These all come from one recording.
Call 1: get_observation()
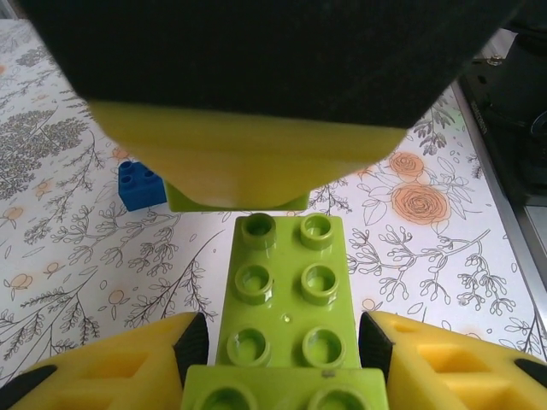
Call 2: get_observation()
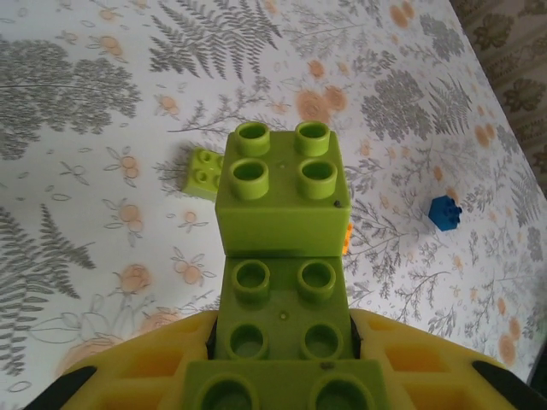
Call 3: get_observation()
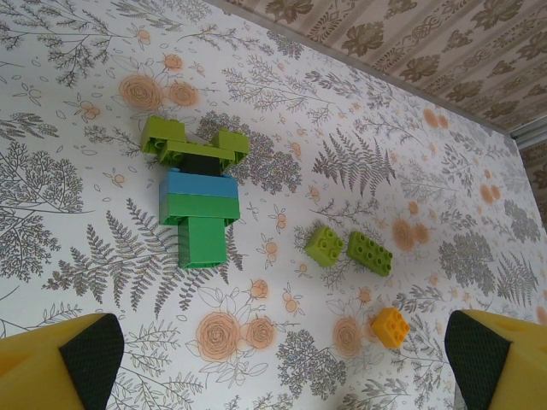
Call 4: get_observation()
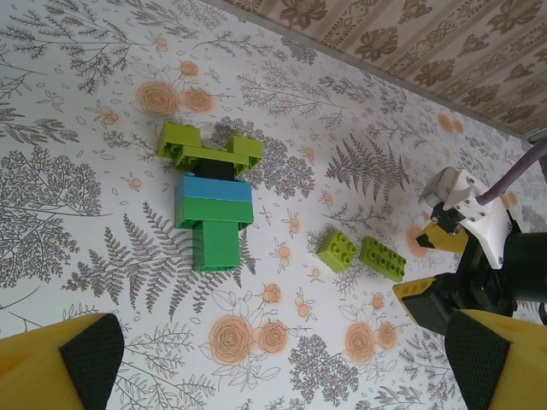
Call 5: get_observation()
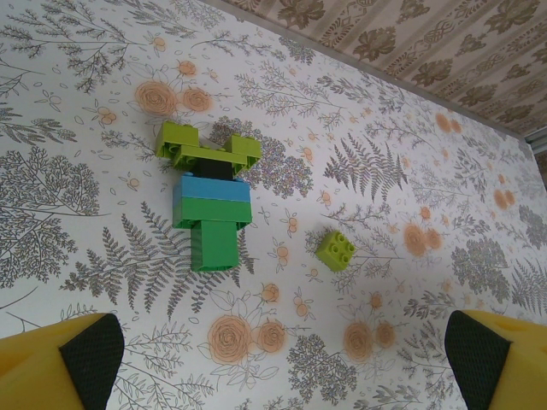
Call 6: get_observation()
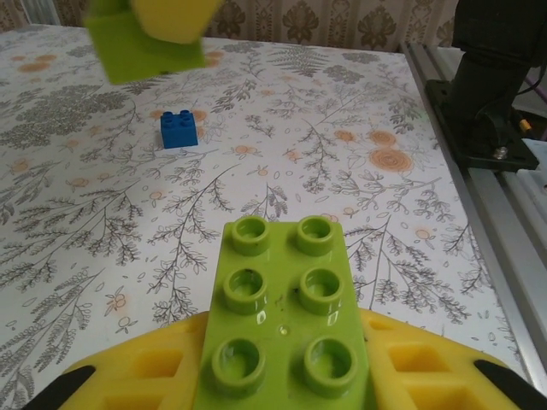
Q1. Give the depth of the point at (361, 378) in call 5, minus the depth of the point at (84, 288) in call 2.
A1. 5.5 inches.

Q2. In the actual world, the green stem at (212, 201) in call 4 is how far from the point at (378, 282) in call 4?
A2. 9.0 inches.

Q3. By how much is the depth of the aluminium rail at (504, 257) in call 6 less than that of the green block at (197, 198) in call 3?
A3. 2.2 inches.

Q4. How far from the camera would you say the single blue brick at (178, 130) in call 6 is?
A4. 12.0 inches.

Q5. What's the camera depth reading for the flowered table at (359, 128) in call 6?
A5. 14.0 inches.

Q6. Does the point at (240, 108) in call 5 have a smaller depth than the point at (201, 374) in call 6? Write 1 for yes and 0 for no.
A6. 0

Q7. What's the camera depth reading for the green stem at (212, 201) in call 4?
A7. 11.2 inches.

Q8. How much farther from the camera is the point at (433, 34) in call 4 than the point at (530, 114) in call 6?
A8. 4.6 inches.

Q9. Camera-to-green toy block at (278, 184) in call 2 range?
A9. 3.3 inches.

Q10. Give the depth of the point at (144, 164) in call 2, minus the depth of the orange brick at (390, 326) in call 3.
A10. -4.8 inches.

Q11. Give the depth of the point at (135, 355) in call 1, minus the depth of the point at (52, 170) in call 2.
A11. -5.5 inches.

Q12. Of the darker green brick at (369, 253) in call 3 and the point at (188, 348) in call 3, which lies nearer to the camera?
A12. The point at (188, 348) in call 3.

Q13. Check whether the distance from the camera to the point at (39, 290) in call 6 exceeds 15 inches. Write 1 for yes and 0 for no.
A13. 0

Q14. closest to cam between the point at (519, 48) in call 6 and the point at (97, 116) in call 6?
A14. The point at (519, 48) in call 6.

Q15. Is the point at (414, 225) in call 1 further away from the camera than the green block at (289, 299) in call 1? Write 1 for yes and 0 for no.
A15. 1

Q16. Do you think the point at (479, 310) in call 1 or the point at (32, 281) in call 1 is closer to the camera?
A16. The point at (479, 310) in call 1.

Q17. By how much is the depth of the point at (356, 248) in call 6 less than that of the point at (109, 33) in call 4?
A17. 3.9 inches.

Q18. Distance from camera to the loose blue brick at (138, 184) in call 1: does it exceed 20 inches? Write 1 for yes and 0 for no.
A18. 0

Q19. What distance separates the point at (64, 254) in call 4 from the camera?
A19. 9.8 inches.

